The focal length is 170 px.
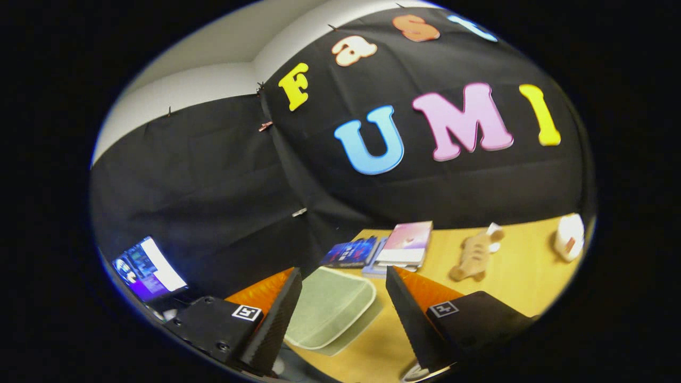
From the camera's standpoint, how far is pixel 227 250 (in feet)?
2.606

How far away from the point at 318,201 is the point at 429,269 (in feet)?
2.796

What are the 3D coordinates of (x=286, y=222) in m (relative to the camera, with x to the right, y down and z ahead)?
(-0.388, 0.182, 1.096)

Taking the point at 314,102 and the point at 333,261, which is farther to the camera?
the point at 314,102

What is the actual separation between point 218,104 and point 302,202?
1.134 meters

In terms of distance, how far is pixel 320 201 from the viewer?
1.163m

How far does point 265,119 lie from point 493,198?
5.087 feet

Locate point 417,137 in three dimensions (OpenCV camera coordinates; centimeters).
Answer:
(29.7, -28.8, 63.6)

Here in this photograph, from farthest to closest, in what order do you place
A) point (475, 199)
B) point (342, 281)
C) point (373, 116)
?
point (373, 116) > point (475, 199) > point (342, 281)

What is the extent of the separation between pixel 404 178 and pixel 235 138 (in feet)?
3.614

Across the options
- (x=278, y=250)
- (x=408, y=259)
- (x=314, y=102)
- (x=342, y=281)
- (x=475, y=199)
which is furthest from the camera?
(x=278, y=250)

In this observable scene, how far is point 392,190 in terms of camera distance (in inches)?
32.42

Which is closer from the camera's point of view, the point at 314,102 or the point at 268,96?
the point at 314,102

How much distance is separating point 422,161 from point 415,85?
37.8 centimetres

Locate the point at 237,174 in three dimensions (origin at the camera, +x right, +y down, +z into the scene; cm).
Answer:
(-67.5, -17.0, 93.1)

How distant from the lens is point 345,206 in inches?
43.01

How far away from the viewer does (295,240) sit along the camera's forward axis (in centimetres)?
110.4

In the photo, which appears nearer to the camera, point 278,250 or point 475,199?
point 475,199

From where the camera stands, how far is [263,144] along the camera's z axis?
109.4cm

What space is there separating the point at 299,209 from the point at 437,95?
111.4 centimetres

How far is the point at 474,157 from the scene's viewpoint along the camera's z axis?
0.526 metres

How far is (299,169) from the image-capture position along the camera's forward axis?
114.4 cm

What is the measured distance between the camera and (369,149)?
0.797 metres
